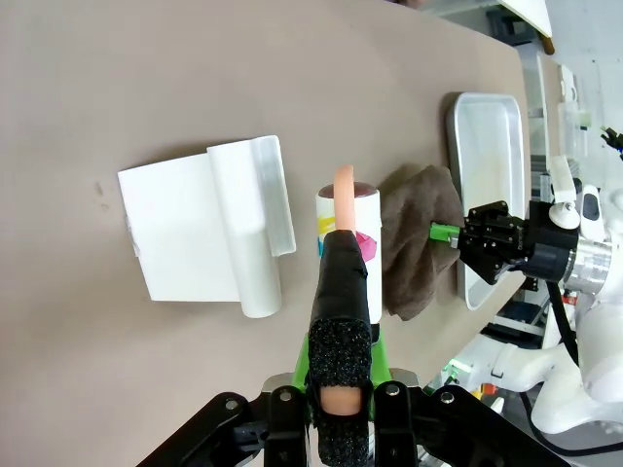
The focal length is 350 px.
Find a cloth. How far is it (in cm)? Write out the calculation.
Pixel: (414, 237)
Opposite edges: (420, 169), (424, 309)
Span in pixels = sqrt((424 - 420)^2 + (309 - 169)^2) = 140 px
Actual span ≈ 17.6 cm
Distance = focal length * actual span / span in pixels = 350 * 17.6 / 140 = 44.0 cm
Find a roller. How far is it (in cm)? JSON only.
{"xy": [348, 219], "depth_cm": 18.3}
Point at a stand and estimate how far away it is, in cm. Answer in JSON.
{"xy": [210, 228], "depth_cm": 22.1}
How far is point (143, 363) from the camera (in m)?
0.260
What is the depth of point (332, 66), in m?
0.337
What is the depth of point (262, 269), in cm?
21.1
